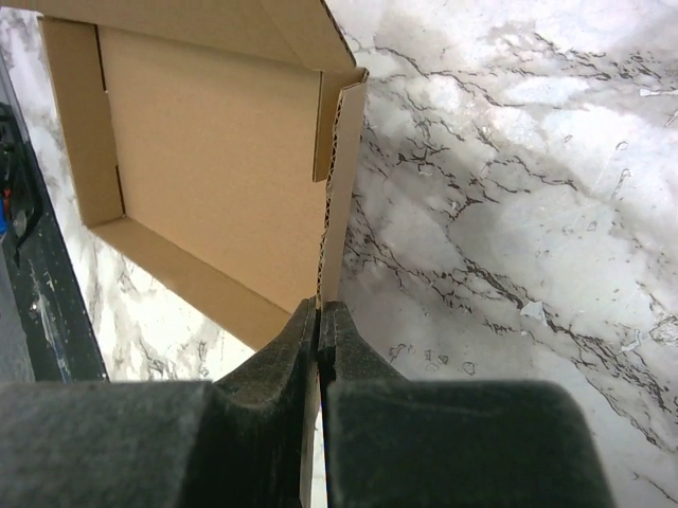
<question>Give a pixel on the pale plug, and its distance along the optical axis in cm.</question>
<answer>not found</answer>
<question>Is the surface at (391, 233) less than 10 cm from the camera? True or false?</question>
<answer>false</answer>
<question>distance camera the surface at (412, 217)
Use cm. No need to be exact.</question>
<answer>20 cm</answer>
